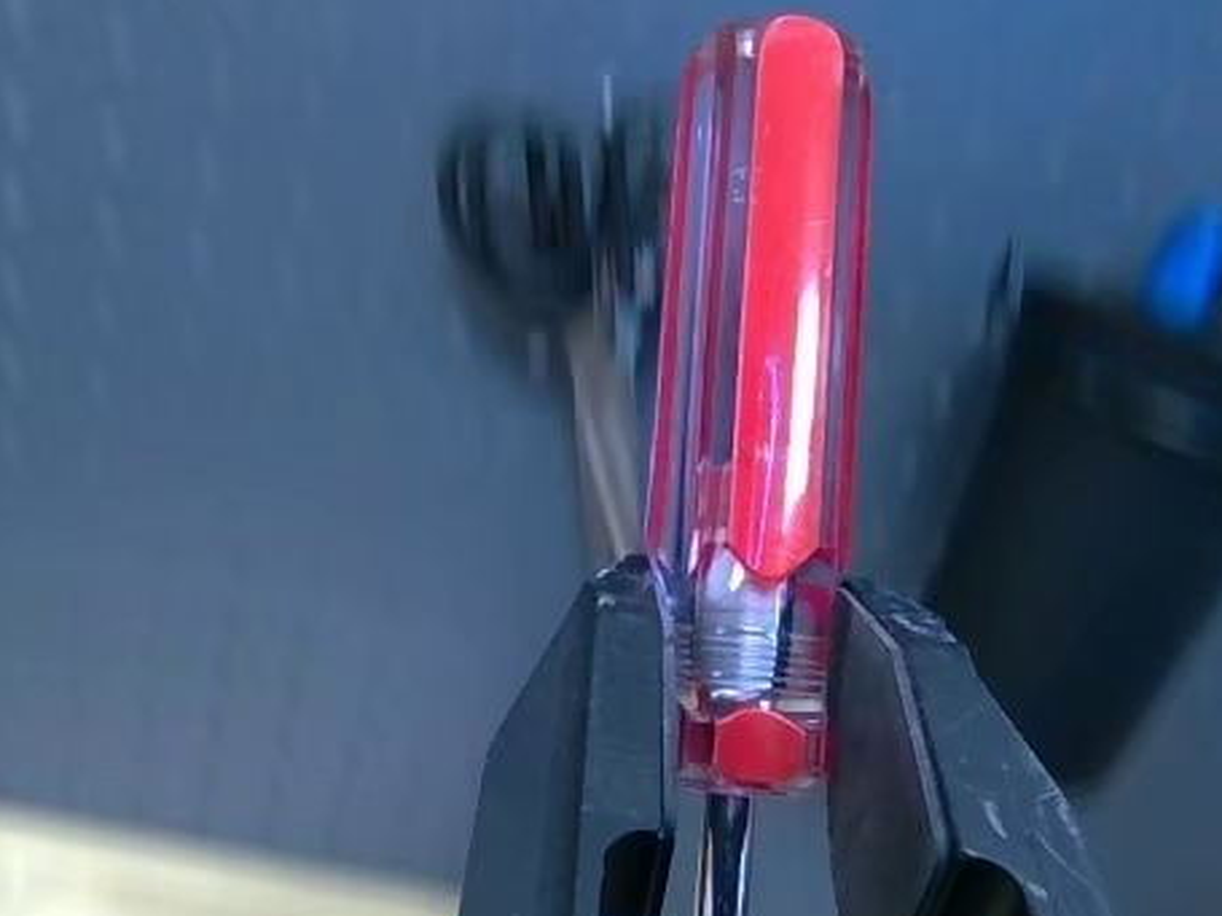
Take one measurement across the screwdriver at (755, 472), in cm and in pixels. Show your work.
Actual size ≈ 2.4 cm
Edges: (654, 466), (852, 478)
Size in pixels = √((852 - 654)² + (478 - 466)²) = 198 px
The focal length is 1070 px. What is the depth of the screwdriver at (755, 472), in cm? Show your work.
Distance from the camera = focal length · actual size / size in pixels = 1070 · 2.4 / 198 = 13.0 cm
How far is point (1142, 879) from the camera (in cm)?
42.4
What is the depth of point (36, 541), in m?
0.32
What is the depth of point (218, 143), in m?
0.27
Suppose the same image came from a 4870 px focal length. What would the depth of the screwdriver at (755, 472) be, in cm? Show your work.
Distance from the camera = focal length · actual size / size in pixels = 4870 · 2.4 / 198 = 59.0 cm
